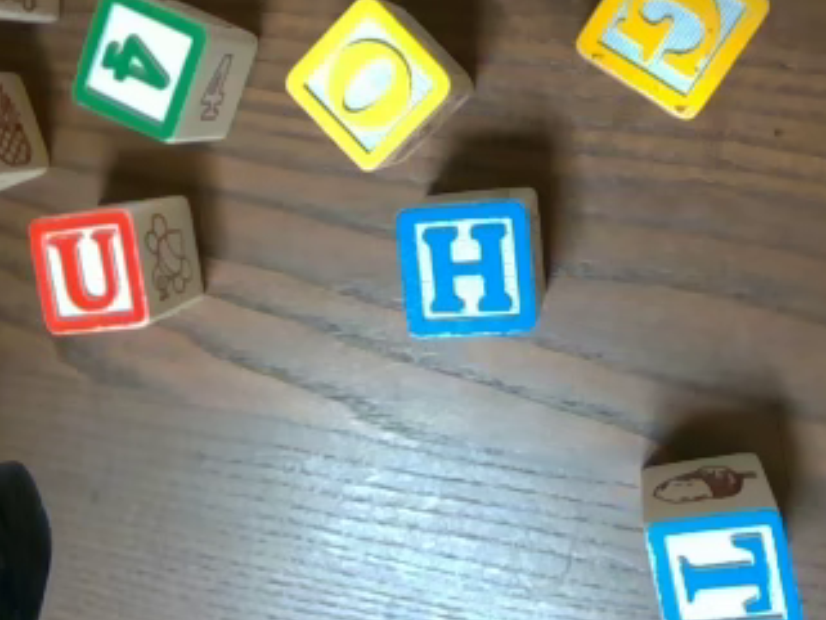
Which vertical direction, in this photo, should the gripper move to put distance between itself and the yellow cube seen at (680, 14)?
down
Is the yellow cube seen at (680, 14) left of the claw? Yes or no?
no
